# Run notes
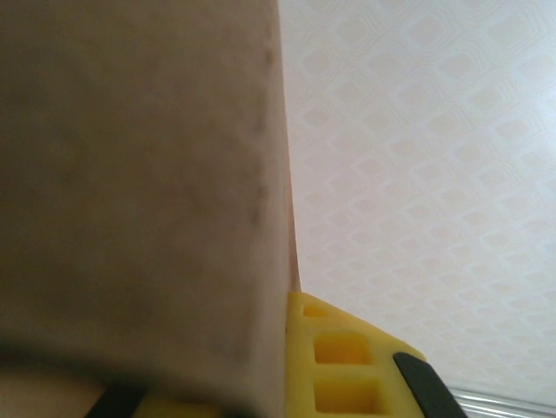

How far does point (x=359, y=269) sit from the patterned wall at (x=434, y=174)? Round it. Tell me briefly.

About 21 centimeters, straight-line.

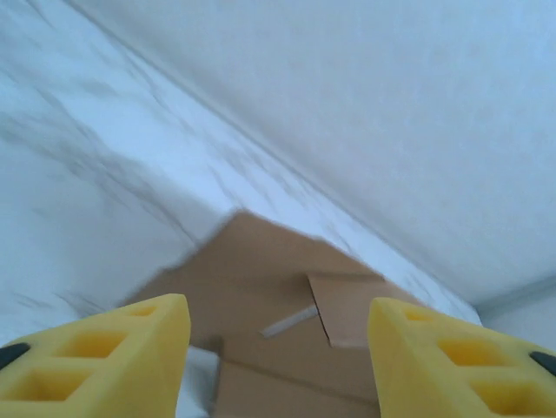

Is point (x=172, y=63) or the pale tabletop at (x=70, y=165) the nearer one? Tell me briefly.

That's the pale tabletop at (x=70, y=165).

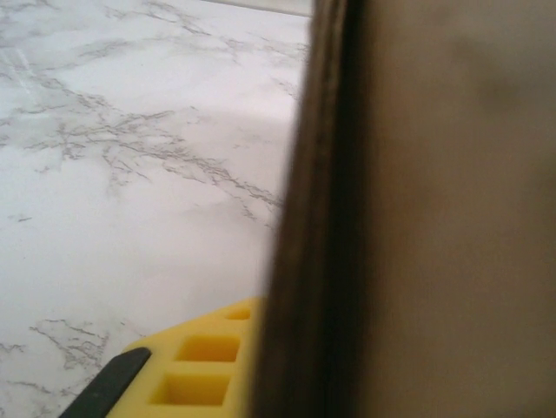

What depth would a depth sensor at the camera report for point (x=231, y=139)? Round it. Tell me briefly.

Depth: 24 centimeters.

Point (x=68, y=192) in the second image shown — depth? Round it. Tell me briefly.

It's roughly 28 centimeters from the lens.

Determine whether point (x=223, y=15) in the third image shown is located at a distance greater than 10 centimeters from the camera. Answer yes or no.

yes

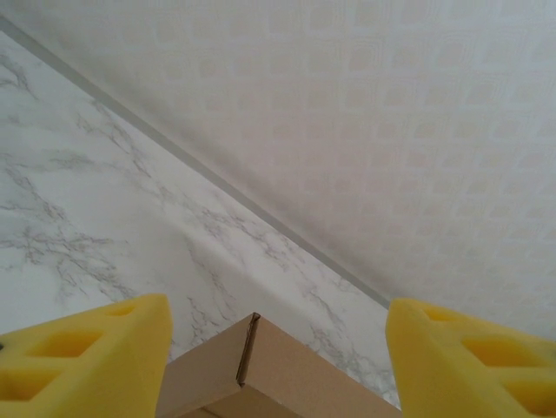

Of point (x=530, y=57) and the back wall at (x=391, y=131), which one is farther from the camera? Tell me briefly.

I think the back wall at (x=391, y=131).

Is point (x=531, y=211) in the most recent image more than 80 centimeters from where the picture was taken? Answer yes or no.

no

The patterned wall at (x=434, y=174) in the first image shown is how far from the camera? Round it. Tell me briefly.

Maybe 42 centimeters.

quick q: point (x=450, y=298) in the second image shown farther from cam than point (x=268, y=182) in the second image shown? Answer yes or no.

yes

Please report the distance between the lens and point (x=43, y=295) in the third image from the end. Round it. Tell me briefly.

Point (x=43, y=295) in the third image from the end sits about 23 centimeters away.

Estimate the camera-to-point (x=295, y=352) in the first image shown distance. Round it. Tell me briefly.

About 6 centimeters from the camera.

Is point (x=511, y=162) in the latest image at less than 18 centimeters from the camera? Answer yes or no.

no

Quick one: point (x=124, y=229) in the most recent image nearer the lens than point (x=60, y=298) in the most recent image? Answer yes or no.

no

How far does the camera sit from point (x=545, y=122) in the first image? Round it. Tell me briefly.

It's 35 centimeters away.

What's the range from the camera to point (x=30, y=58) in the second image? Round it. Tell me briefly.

Approximately 33 centimeters.

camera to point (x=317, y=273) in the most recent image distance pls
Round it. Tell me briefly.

Looks like 57 centimeters.

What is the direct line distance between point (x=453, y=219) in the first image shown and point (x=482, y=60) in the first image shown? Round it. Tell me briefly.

My estimate is 21 centimeters.

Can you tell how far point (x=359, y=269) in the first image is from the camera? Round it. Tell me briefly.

Roughly 57 centimeters.

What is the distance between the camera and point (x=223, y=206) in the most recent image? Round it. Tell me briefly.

Somewhere near 51 centimeters.

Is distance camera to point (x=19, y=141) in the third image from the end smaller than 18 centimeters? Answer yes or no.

no

